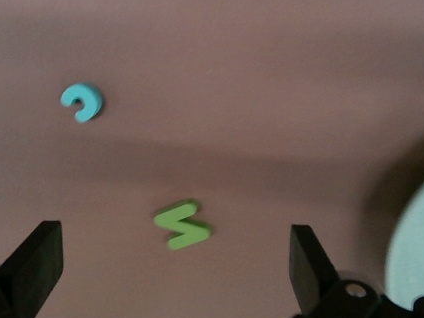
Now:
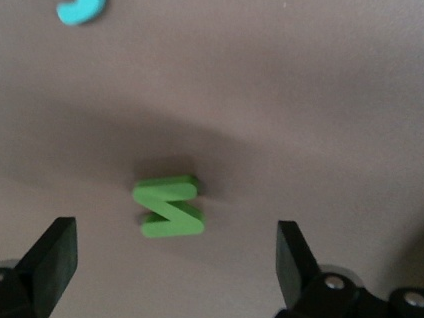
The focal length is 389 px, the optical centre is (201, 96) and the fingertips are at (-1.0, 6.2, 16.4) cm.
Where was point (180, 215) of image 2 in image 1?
[190, 228]
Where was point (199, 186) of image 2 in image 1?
[198, 205]
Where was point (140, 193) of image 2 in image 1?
[158, 219]
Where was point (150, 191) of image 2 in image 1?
[164, 216]
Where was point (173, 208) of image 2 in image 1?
[184, 224]
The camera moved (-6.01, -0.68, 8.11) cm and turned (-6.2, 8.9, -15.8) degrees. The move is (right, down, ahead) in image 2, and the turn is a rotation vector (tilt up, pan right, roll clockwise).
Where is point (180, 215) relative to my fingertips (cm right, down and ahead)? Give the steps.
In image 1: (190, 228)
Lens distortion: small
Corrected for the turn = (190, 228) rotated by (6.2, -8.9, 15.8) degrees = (101, 169)
Disparity in x = 101 − 180 = -79 px
Pixels from centre = 101 − 201 = -100 px
Depth = (focal length × move right − pixels from centre × move ahead) / disparity = (389 × (-6.01) − (-100) × 8.11) / (-79) = (-2337.89 − (-811)) / (-79) = -1526.89 / (-79) = 19.3 cm
Right of the camera = (x − centre x) × depth / focal length = (180 − 201) × 19.3 / 389 = -1.0 cm
Down from the camera = (y − centre y) × depth / focal length = (215 − 96) × 19.3 / 389 = 5.9 cm
From the fingertips = (right, down, depth) − fingertips = (-1.0, 5.9, 19.3) − (-1.0, 6.2, 16.4) = (0.0, -0.3, 2.9) cm
Between the fingers? no
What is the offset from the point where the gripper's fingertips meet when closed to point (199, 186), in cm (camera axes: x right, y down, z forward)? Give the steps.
In image 1: (198, 205)
Lens distortion: small
Corrected for the turn = (198, 205) rotated by (6.2, -8.9, 15.8) degrees = (115, 150)
Disparity in x = 115 − 199 = -84 px
Pixels from centre = 115 − 201 = -86 px
Depth = (focal length × move right − pixels from centre × move ahead) / disparity = (389 × (-6.01) − (-86) × 8.11) / (-84) = (-2337.89 − (-697.46)) / (-84) = -1640.43 / (-84) = 19.5 cm
Right of the camera = (x − centre x) × depth / focal length = (199 − 201) × 19.5 / 389 = -0.1 cm
Down from the camera = (y − centre y) × depth / focal length = (186 − 96) × 19.5 / 389 = 4.5 cm
From the fingertips = (right, down, depth) − fingertips = (-0.1, 4.5, 19.5) − (-1.0, 6.2, 16.4) = (0.9, -1.7, 3.1) cm
Between the fingers? no
